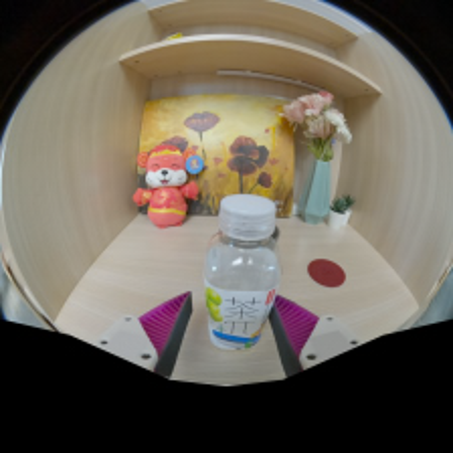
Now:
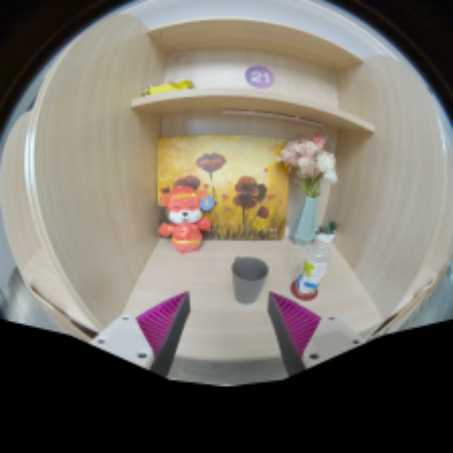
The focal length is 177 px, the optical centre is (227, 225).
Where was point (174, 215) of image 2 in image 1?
[152, 175]
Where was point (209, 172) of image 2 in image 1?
[199, 132]
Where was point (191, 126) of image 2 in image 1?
[182, 89]
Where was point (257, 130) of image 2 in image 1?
[256, 92]
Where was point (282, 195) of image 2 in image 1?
[287, 160]
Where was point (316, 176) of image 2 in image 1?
[327, 136]
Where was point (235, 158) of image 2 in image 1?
[230, 117]
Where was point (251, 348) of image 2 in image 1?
[253, 366]
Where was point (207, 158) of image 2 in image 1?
[197, 117]
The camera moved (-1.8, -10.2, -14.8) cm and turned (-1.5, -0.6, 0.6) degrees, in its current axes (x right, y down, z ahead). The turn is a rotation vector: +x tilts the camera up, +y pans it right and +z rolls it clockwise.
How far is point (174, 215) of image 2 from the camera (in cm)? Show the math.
Match in image 1: (152, 175)
Lens distortion: too large to triangulate
Depth by eye ≈ 55.1 cm
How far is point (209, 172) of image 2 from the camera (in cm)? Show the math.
Match in image 1: (199, 132)
Lens distortion: too large to triangulate
Depth by eye ≈ 62.0 cm
